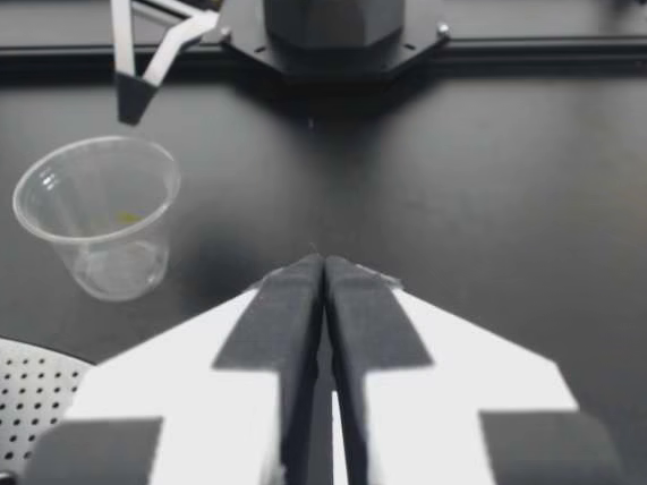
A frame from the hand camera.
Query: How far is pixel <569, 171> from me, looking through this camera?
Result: ~524 millimetres
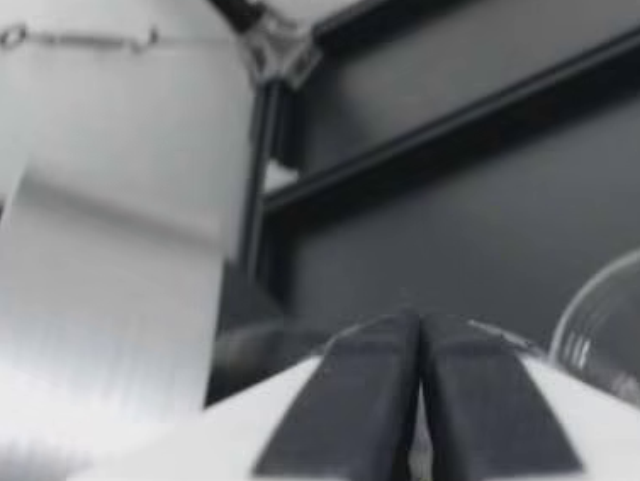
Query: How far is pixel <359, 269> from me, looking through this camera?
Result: ~660 millimetres
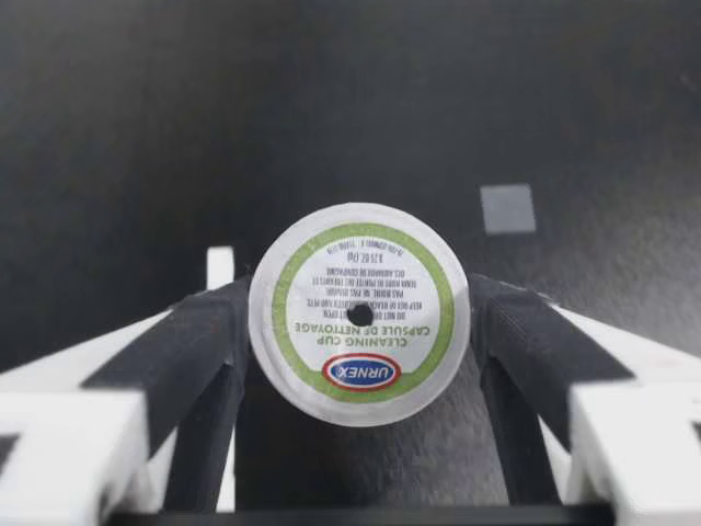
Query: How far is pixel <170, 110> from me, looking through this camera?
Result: ~260 millimetres
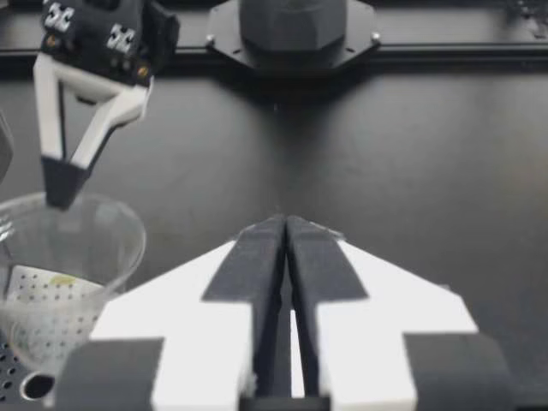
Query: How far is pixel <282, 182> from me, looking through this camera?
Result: ~490 millimetres
